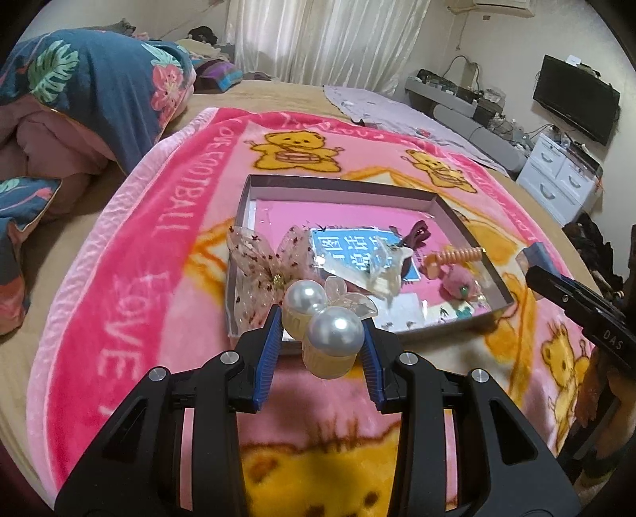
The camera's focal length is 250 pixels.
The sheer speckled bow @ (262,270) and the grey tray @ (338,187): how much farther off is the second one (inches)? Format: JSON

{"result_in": 5.3}

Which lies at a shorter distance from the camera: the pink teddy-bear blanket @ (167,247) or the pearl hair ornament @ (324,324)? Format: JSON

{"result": "pearl hair ornament"}

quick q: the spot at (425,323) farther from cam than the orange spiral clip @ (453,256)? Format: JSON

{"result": false}

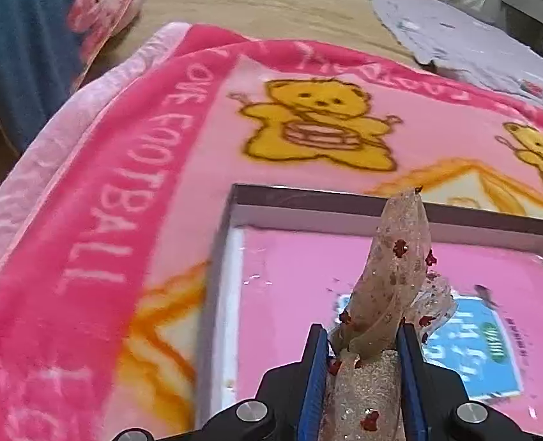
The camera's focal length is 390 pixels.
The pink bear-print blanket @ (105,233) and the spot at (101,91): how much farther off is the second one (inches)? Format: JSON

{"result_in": 4.0}

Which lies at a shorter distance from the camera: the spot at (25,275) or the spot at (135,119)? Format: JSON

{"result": "spot at (25,275)"}

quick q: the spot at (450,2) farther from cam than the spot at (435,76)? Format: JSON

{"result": true}

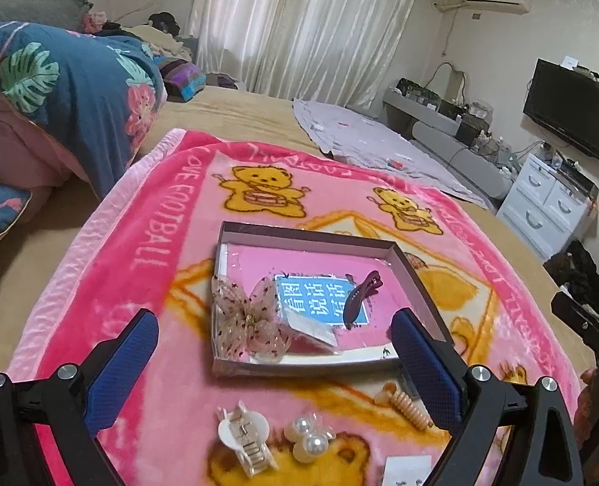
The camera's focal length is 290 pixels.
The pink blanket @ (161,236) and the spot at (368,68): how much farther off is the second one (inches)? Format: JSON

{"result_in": 82.7}

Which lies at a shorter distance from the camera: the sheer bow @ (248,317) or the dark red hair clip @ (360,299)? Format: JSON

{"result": "sheer bow"}

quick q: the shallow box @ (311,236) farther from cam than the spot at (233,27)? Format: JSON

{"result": false}

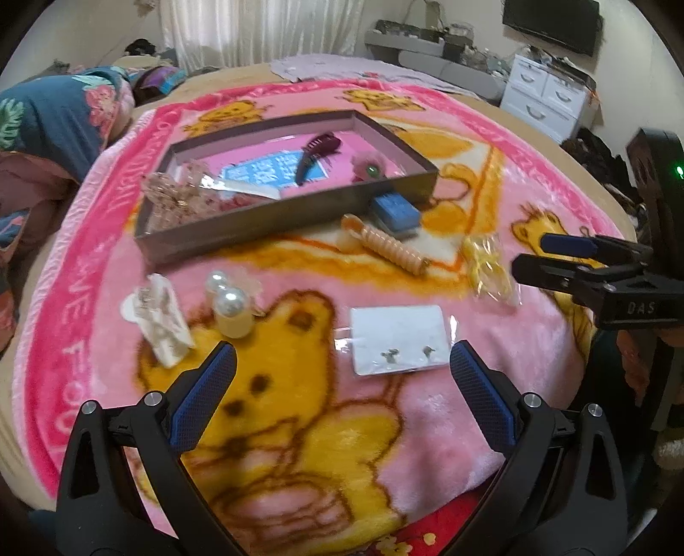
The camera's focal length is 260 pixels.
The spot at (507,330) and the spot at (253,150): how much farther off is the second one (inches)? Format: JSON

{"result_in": 6.7}

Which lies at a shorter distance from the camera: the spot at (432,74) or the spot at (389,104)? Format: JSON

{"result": "spot at (389,104)"}

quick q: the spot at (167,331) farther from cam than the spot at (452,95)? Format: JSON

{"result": false}

